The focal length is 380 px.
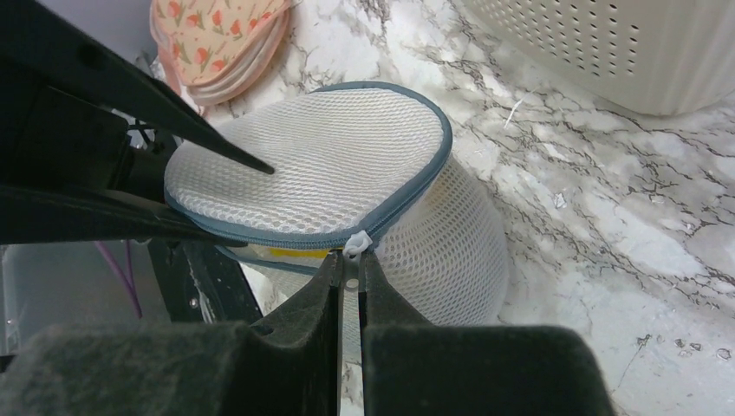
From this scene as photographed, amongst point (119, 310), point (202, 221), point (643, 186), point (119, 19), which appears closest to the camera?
point (202, 221)

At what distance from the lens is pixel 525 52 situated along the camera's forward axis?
0.927 feet

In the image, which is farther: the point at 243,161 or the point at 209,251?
the point at 209,251

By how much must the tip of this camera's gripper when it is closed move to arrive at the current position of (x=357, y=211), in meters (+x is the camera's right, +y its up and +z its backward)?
(0.002, 0.018, -0.003)

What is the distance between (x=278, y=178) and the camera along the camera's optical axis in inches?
6.91

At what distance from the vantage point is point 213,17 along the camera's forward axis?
1.688ft

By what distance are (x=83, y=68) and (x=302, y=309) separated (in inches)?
4.54

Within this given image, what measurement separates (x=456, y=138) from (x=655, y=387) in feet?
0.700

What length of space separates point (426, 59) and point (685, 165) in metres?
0.216

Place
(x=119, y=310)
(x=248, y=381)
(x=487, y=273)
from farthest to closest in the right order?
(x=119, y=310) → (x=487, y=273) → (x=248, y=381)

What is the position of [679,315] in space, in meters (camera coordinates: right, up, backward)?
(0.182, -0.061, -0.218)

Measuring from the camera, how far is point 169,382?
31 millimetres

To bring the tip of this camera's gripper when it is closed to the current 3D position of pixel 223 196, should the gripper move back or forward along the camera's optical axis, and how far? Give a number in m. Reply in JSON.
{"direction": "forward", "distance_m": 0.021}

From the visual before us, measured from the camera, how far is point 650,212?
0.236 metres

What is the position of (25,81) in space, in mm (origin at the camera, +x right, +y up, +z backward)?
(-124, 46, -133)

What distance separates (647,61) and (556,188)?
0.100 metres

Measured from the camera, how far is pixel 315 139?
0.651 ft

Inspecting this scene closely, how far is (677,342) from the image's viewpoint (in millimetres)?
216

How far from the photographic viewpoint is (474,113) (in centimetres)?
31.1

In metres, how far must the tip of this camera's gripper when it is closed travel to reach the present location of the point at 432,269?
0.042

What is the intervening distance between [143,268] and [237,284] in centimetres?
18.9

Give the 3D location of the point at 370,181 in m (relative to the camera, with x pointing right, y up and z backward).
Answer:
(0.000, 0.013, -0.167)

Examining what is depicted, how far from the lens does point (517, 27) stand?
10.10 inches

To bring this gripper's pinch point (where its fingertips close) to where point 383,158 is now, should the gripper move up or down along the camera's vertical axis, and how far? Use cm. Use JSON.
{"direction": "up", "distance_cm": 4.4}

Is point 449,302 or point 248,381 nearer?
point 248,381

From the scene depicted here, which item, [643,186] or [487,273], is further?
[643,186]

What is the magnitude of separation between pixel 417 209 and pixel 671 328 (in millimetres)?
176
